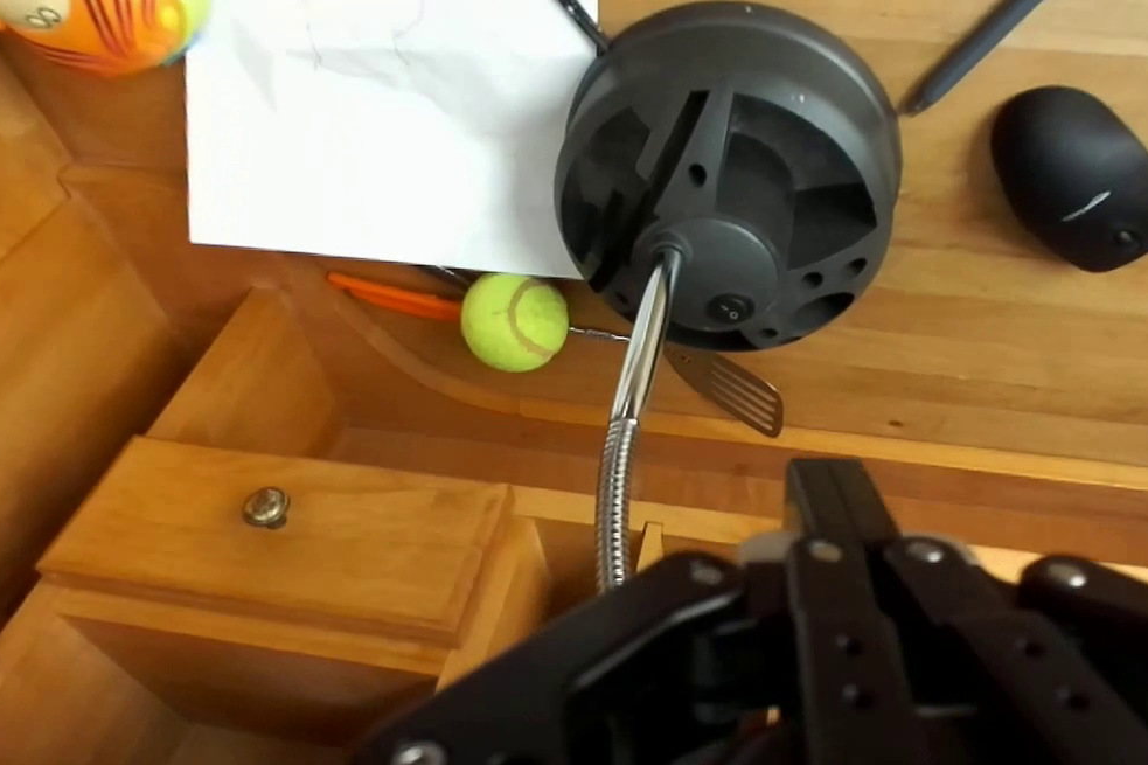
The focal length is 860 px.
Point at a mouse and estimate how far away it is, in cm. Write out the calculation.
Pixel: (1098, 202)
Edge pixels: (1011, 100), (1143, 254)
Size in the image = √((1143 - 1011)² + (254 - 100)²) = 203 px
Actual size ≈ 9.9 cm
Distance from the camera = focal length × actual size / size in the image = 860 × 9.9 / 203 = 41.9 cm
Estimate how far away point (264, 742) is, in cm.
51.3
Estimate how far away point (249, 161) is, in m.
0.465
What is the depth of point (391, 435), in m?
0.659
